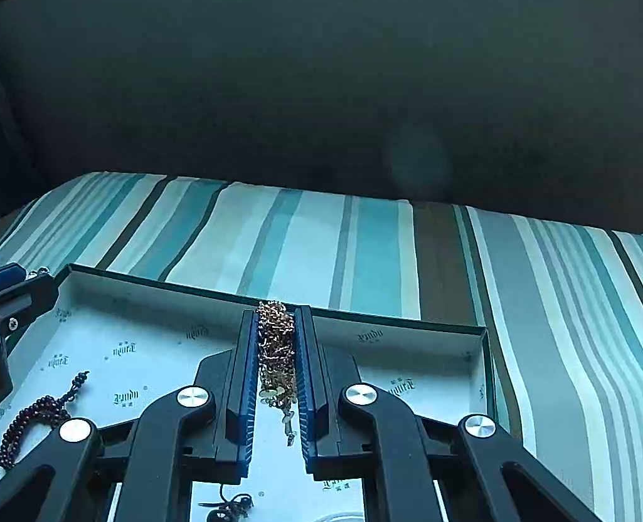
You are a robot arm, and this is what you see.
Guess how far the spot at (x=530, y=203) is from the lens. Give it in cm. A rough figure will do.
Roughly 64 cm.

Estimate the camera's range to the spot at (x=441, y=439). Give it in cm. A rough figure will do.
About 8 cm.

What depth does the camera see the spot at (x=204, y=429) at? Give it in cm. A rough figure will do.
Around 7 cm.

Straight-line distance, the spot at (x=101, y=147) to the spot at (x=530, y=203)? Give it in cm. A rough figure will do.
Estimated: 86 cm.

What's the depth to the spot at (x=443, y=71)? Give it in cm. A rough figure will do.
It's roughly 51 cm from the lens.

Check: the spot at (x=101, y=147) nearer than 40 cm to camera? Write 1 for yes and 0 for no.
0

